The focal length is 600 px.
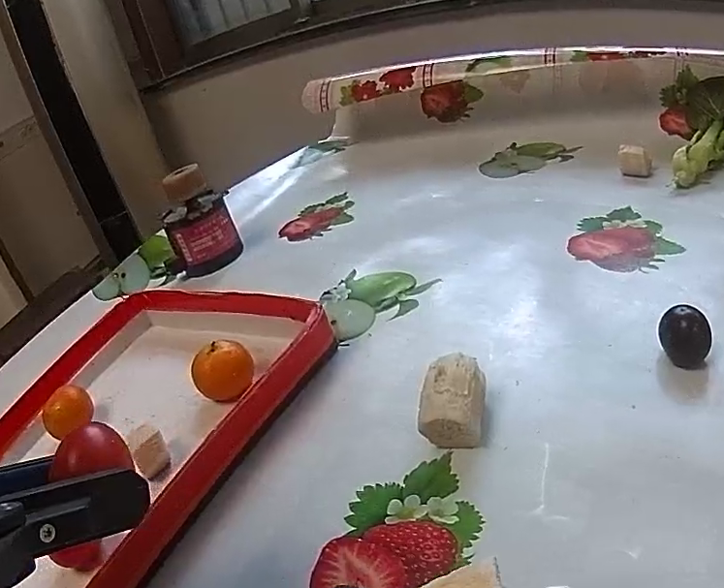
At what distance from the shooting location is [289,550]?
0.228m

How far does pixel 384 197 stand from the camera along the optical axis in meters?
0.529

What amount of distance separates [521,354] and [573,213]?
6.53 inches

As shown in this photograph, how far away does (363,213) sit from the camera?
0.511 m

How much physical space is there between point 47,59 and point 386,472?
1.992 metres

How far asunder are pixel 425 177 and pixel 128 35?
1.927 m

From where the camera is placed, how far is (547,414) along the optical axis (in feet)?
0.819

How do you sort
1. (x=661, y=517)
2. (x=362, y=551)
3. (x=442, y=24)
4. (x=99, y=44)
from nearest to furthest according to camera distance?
(x=661, y=517) → (x=362, y=551) → (x=442, y=24) → (x=99, y=44)

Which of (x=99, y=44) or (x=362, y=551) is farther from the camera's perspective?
(x=99, y=44)

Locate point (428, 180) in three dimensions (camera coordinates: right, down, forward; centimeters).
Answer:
(5.8, -10.5, 53.8)

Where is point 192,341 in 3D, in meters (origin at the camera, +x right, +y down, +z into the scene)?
(-0.118, 0.029, 0.405)

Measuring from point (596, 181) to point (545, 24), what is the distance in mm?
980

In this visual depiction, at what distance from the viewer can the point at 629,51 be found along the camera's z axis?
48.4 cm

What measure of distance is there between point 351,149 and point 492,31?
84.7 cm

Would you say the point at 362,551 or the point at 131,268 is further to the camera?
the point at 131,268

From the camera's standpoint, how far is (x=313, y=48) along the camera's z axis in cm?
164.7

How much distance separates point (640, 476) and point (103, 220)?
2077 mm

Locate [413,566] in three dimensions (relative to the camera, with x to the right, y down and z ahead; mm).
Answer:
(18, 100, 204)

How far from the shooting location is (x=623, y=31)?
1.137m

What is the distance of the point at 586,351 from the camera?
27.8 centimetres

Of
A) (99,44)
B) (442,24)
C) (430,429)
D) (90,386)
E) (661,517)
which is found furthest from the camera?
(99,44)

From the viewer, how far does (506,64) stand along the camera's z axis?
0.543 m
